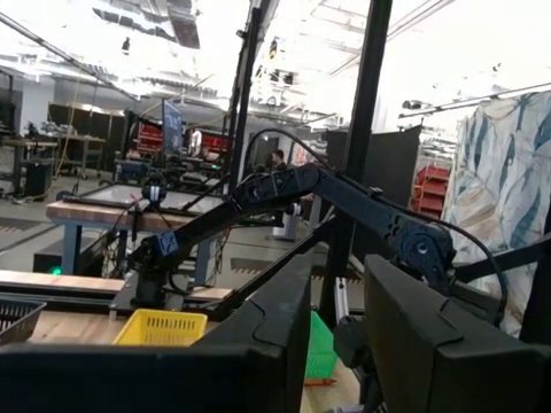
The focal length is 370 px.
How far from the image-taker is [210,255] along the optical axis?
1.683m

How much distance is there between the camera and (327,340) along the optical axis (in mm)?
625

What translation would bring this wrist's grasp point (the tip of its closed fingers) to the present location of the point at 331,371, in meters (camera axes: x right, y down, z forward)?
(0.068, 0.238, 0.464)

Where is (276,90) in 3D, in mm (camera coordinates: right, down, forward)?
(18, -1568, 5025)

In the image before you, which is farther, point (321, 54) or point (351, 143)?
point (321, 54)

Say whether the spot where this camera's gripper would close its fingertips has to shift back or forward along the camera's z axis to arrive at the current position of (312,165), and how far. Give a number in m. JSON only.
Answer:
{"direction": "forward", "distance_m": 0.429}

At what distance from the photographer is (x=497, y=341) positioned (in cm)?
5.6

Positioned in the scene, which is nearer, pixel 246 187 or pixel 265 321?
pixel 265 321

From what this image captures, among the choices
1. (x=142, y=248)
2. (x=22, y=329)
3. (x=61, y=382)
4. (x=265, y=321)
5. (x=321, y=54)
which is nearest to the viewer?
(x=61, y=382)

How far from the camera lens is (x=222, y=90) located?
513.0cm

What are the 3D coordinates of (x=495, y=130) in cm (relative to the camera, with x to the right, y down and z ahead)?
(128.4, -44.7, 206.0)

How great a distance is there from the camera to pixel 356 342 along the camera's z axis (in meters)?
0.456

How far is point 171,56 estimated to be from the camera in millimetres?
5045

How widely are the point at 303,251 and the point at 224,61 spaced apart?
478.4 centimetres

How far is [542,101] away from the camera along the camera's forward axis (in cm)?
175.9

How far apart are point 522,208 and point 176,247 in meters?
1.793

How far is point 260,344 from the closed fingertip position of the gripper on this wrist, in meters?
0.055

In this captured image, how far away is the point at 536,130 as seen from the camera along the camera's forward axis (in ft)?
5.783

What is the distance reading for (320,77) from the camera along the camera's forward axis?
4.931m

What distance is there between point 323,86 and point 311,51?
0.474 m

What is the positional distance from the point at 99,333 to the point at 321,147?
4.028 m

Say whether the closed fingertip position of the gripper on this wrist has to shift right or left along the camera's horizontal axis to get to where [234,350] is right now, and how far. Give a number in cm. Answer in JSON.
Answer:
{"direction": "left", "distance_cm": 2.3}

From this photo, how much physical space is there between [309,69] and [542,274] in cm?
396.3

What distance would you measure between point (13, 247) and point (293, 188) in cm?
389.8

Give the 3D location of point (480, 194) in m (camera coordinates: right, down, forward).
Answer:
(1.228, -0.073, 2.122)

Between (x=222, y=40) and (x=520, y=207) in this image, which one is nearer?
(x=520, y=207)

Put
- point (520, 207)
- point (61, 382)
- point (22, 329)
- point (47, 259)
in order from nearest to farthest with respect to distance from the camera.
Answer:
point (61, 382), point (22, 329), point (520, 207), point (47, 259)
